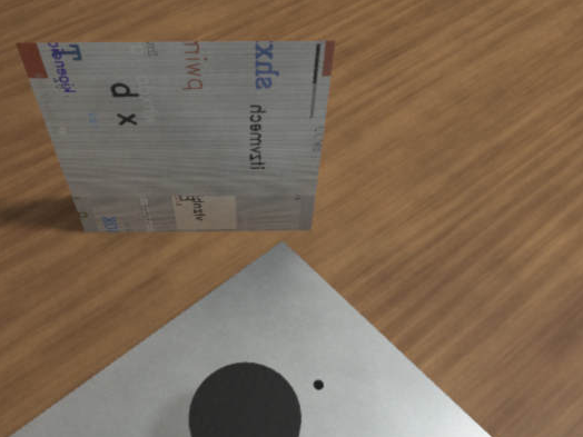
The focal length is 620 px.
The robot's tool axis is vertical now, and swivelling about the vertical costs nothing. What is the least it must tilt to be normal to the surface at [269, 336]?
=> 0°
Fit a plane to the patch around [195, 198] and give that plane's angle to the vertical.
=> 0°
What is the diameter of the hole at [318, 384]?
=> 0.5 cm
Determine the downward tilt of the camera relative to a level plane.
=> 53°
